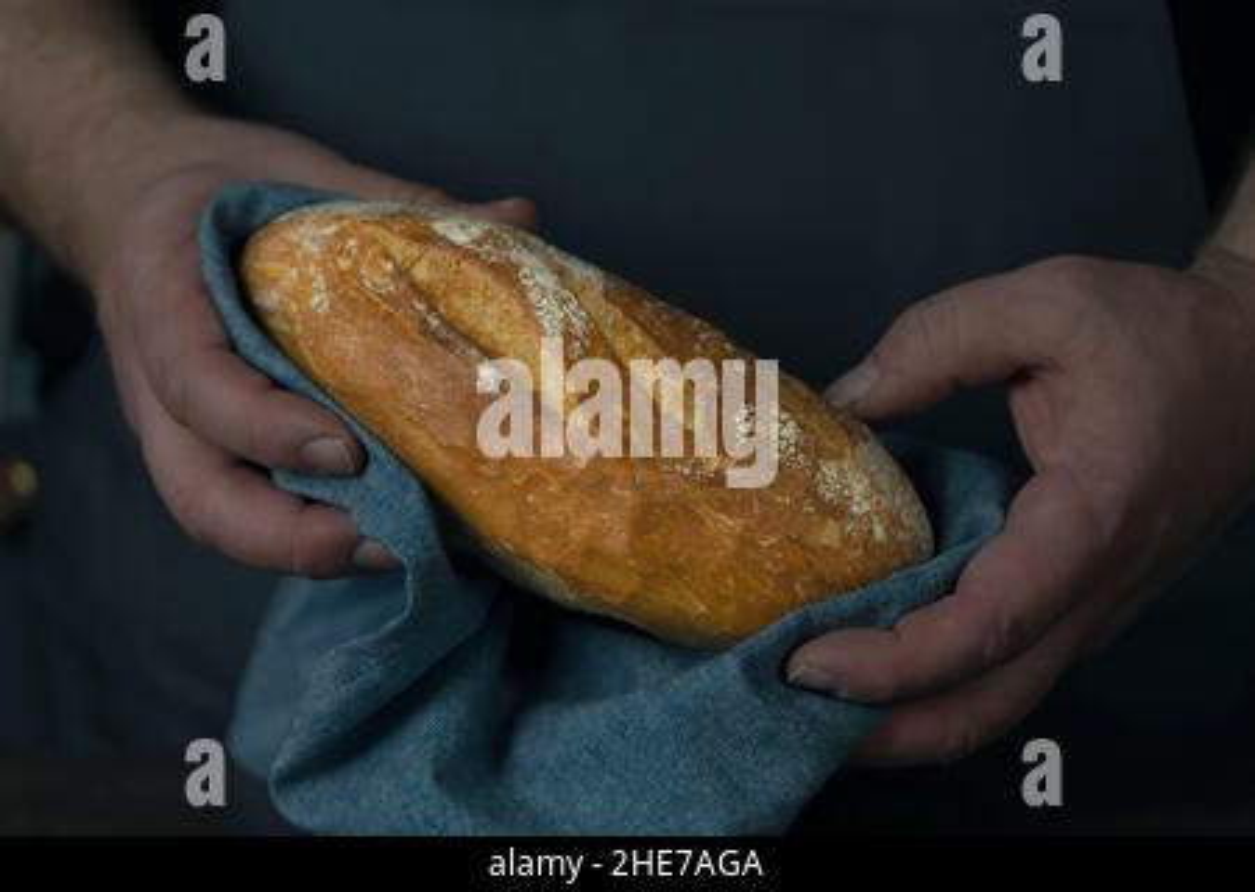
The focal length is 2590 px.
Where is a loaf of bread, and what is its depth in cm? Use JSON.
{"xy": [570, 505], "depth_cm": 91.6}
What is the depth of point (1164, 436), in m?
1.012
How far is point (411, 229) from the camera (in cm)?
94.4
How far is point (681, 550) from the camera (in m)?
0.919
